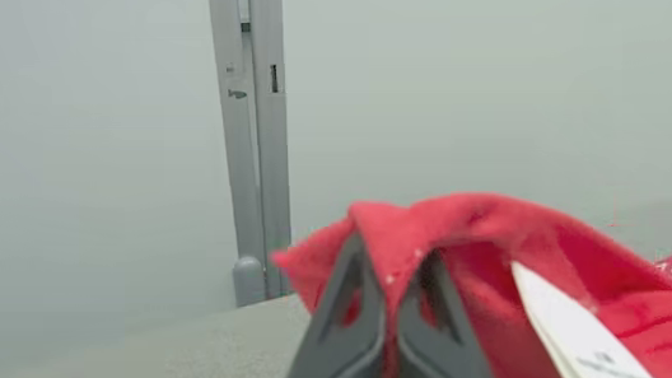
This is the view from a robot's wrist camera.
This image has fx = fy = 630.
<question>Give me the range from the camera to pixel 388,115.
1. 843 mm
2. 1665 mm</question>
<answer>1. 843 mm</answer>
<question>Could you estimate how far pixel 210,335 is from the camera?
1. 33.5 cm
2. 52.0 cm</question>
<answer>2. 52.0 cm</answer>
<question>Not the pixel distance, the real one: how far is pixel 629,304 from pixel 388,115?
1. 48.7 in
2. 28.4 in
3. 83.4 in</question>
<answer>2. 28.4 in</answer>
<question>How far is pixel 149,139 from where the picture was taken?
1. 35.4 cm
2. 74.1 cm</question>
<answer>2. 74.1 cm</answer>
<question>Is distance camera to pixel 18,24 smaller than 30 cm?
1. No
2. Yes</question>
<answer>1. No</answer>
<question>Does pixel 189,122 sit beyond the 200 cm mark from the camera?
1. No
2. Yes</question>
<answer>1. No</answer>
